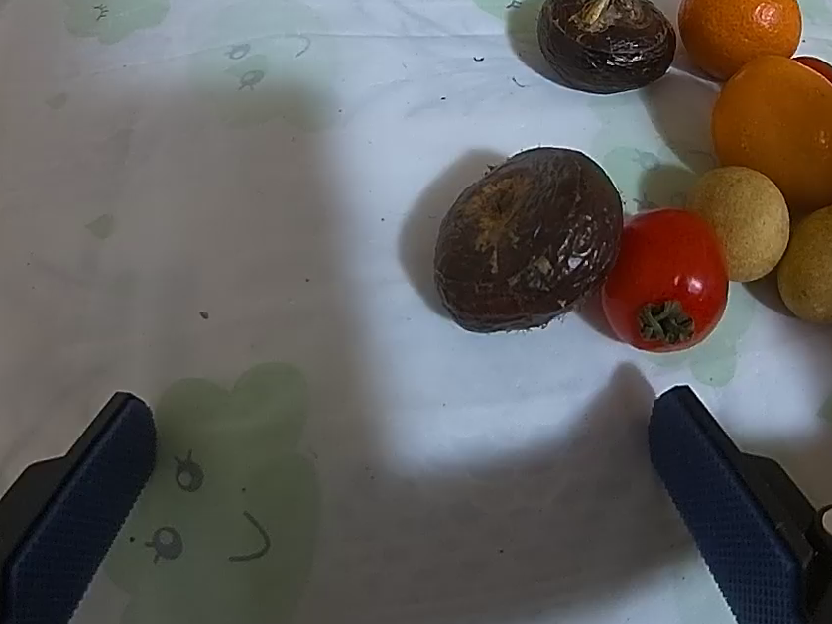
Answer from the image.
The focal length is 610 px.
A sideways reach starts at the red tomato-like fruit at (664, 295) and ends at the dark brown round fruit at (527, 241). Which image direction is that, right or left?
(A) left
(B) right
(A) left
If the image were mirrored left-to-right, which side would the dark brown round fruit at (527, 241) be on relative to the red tomato-like fruit at (664, 295), left or right?
(A) left
(B) right
(B) right
